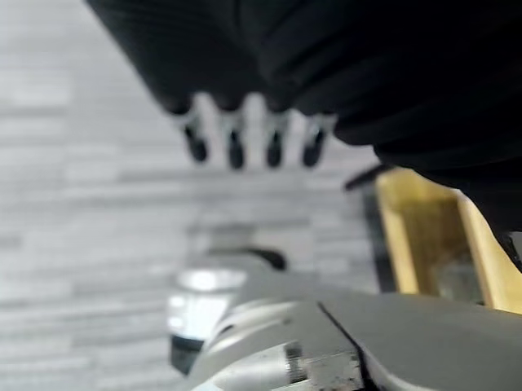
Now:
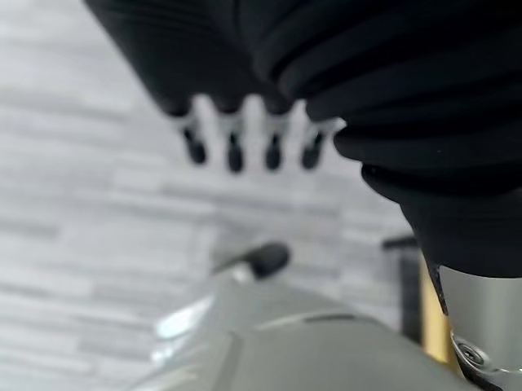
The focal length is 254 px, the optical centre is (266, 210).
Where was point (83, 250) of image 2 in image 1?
[53, 251]
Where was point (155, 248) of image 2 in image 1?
[127, 235]
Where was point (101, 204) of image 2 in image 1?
[60, 202]
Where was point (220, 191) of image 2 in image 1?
[181, 167]
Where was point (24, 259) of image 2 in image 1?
out of view
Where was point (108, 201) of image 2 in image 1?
[67, 198]
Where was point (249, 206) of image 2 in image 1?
[214, 176]
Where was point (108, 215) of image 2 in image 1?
[70, 212]
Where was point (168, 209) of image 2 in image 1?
[132, 195]
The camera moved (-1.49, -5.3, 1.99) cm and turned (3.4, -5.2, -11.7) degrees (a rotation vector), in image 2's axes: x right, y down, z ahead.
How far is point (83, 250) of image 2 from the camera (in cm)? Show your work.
Same point in image 1: (53, 251)
Lens distortion: small
With the camera's turn undone = (53, 251) rotated by (-3.4, 5.2, 11.7) degrees = (83, 224)
Parallax in y = 224 − 250 = -26 px
Pixels from centre = 224 − 210 = 14 px
Depth = (focal length × move down − pixels from centre × move ahead) ÷ parallax = (254 × (-5.3) − 14 × 1.99) ÷ (-26) = (-1346.2 − 27.86) ÷ (-26) = -1374.06 ÷ (-26) = 52.8 cm
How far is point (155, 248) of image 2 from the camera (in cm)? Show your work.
Same point in image 1: (127, 235)
Lens distortion: small
With the camera's turn undone = (127, 235) rotated by (-3.4, 5.2, 11.7) degrees = (151, 223)
Parallax in y = 223 − 248 = -25 px
Pixels from centre = 223 − 210 = 13 px
Depth = (focal length × move down − pixels from centre × move ahead) ÷ parallax = (254 × (-5.3) − 13 × 1.99) ÷ (-25) = (-1346.2 − 25.87) ÷ (-25) = -1372.07 ÷ (-25) = 54.9 cm
